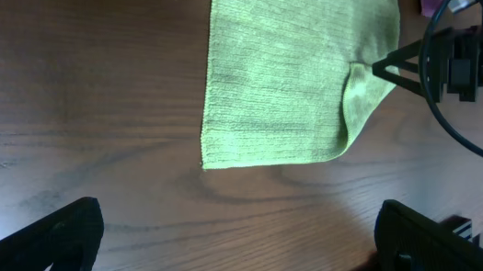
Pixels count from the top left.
Input: I'm the arm. In my wrist camera, how far is the cloth at 304,26 above or below where I'm pointing (m)? Number only. Positive means down.
Output: -0.005
Input: How much lateral travel brings the tool tip in line with the cloth at 304,26 (m)? Number only. Count left as positive.
Output: -0.078
Input: Forward gap along the gripper's axis between gripper tips and the cloth at 304,26 (m)? Number only.
Output: 0.280
